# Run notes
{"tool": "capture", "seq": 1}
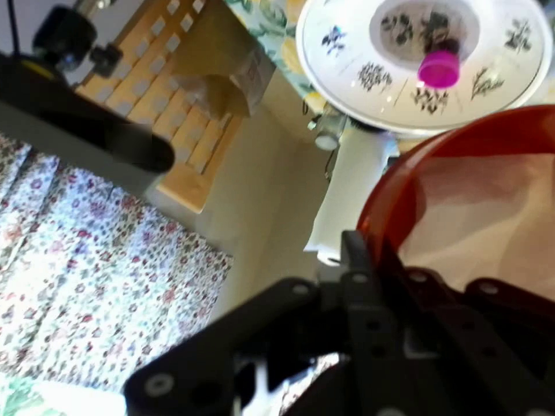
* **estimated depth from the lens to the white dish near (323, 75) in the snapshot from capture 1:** 69 cm
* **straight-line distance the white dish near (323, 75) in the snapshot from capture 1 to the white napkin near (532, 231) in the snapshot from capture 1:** 55 cm
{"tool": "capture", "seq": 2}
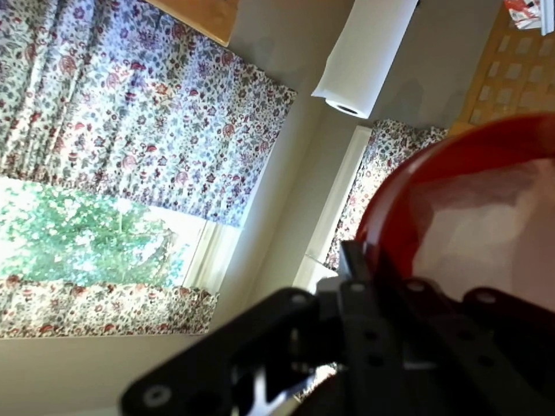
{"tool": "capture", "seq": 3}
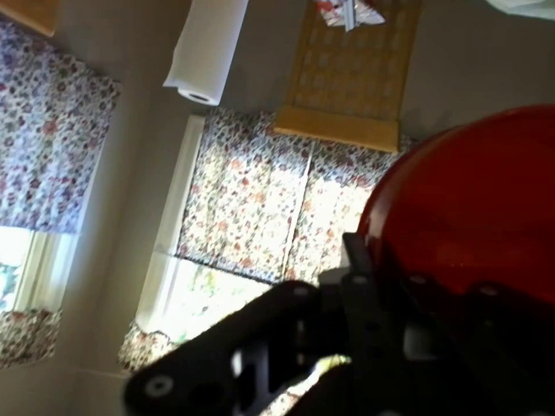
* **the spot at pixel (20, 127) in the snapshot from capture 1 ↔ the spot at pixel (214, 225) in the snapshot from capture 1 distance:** 191 cm
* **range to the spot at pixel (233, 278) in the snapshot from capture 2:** 242 cm
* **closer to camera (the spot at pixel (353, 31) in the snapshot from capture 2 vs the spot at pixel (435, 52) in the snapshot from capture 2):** the spot at pixel (353, 31) in the snapshot from capture 2
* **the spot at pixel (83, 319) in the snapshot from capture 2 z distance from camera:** 191 cm
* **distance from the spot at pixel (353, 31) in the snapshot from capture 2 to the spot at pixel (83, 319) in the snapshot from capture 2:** 175 cm
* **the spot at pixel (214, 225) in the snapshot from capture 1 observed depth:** 214 cm
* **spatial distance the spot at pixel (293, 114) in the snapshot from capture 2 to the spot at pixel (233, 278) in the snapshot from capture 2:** 97 cm
